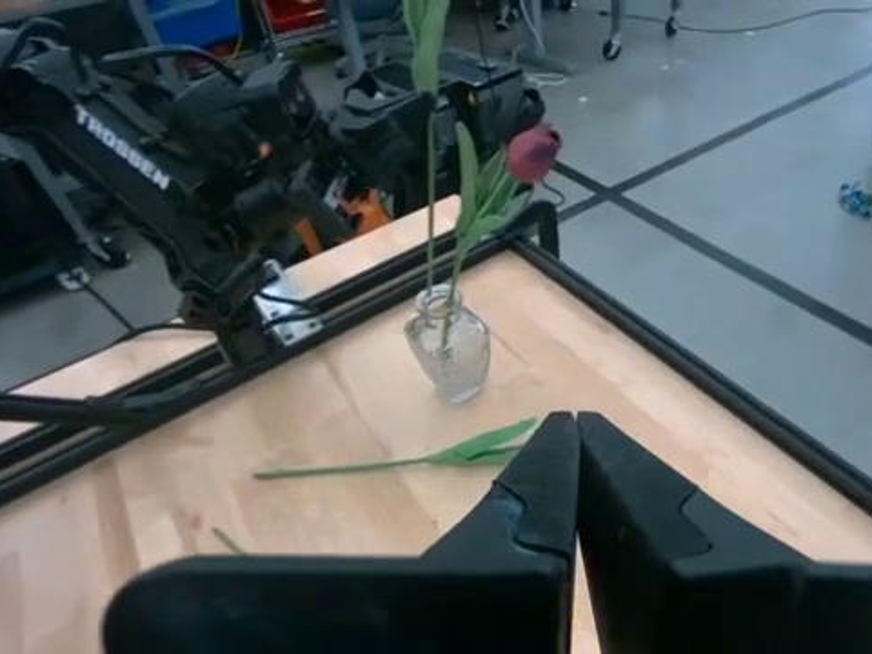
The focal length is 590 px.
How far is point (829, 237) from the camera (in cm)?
219.1
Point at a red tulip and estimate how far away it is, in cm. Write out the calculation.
Location: (533, 148)
Edges: (519, 178), (546, 124)
Span in pixels = sqrt((546 - 519)**2 + (178 - 124)**2) = 60 px
Physical span ~ 4.1 cm
Depth = focal length * physical span / span in pixels = 590 * 4.1 / 60 = 40.3 cm
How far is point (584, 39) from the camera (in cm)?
406.7
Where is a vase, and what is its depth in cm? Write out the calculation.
Location: (449, 336)
Edges: (420, 361), (483, 321)
Span in pixels = sqrt((483 - 420)**2 + (361 - 321)**2) = 75 px
Physical span ~ 7.5 cm
Depth = focal length * physical span / span in pixels = 590 * 7.5 / 75 = 59.0 cm
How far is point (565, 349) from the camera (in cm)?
68.5
